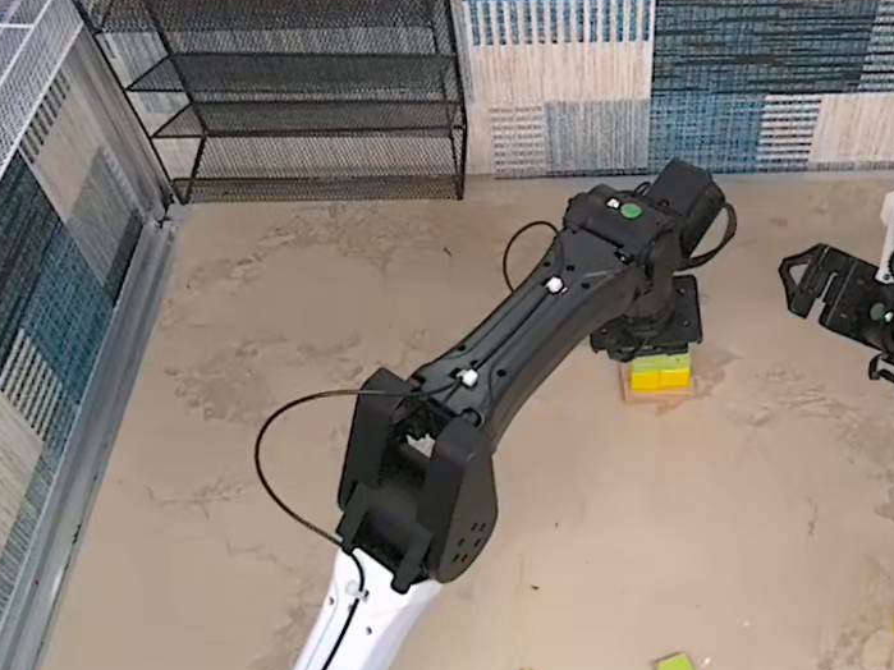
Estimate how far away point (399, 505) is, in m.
0.622
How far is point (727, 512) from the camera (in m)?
0.948
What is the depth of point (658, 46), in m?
1.121
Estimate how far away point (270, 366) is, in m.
1.070
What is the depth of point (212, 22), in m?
1.082
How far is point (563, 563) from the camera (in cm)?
92.1
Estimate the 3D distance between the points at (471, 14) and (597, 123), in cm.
21.2
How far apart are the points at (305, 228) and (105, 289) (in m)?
0.242
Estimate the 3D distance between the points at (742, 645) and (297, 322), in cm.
58.8
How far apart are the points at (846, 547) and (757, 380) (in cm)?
20.0
